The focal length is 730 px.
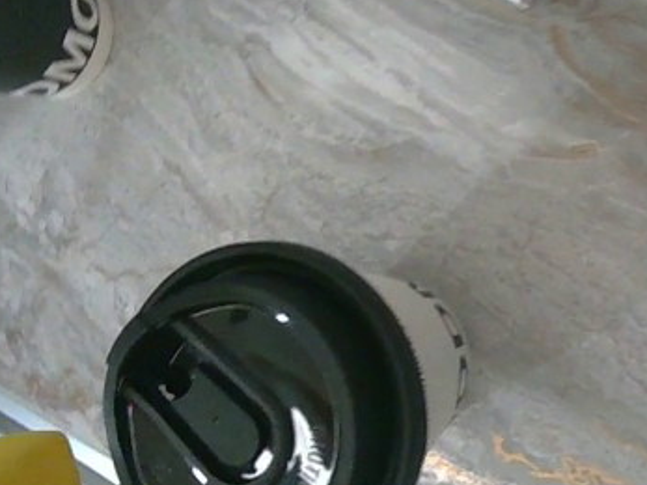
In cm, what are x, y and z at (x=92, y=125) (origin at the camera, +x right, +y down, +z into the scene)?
(-11.0, -5.7, 36.6)

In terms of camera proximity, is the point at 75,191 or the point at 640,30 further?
the point at 75,191

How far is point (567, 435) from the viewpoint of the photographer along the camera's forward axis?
0.266 m

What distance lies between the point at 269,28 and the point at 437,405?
0.190 m

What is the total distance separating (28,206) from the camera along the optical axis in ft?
1.250

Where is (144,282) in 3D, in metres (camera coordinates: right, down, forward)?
(-0.080, 0.018, 0.350)

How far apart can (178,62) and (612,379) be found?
23.6cm

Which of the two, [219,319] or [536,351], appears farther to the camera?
[536,351]

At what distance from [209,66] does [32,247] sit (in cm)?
12.8

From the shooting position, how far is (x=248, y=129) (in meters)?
0.329

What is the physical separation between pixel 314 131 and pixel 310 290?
0.467 feet

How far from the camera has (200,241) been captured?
0.338 meters

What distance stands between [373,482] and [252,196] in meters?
0.173

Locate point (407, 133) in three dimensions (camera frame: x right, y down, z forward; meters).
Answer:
(0.035, -0.045, 0.296)

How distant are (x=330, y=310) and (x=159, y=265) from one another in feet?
0.596

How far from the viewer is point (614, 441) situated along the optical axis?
259 mm

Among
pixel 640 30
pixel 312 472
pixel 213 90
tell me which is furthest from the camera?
pixel 213 90

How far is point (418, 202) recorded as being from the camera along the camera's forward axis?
29.4cm

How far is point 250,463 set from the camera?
7.16 inches

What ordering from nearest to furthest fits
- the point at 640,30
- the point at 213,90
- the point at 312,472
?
1. the point at 312,472
2. the point at 640,30
3. the point at 213,90

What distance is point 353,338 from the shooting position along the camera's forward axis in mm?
179

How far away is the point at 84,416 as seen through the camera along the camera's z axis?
361mm

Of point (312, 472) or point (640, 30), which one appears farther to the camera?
point (640, 30)
